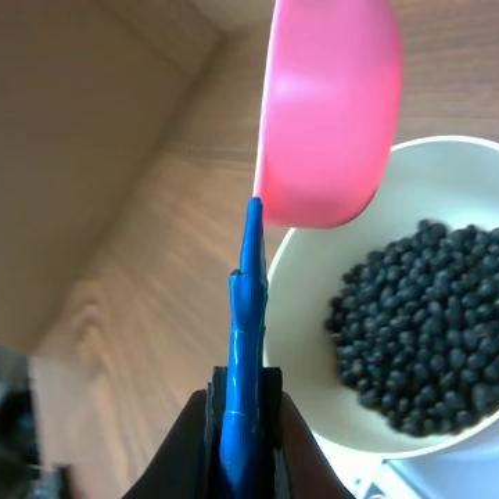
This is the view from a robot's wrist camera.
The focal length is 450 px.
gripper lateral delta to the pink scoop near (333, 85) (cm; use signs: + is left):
-2
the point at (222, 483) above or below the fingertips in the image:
below
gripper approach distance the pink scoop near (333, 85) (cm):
5
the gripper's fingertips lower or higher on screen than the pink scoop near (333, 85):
lower
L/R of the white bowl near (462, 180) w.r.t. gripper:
right
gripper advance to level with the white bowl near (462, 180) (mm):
166
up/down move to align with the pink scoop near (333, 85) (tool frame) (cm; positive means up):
6
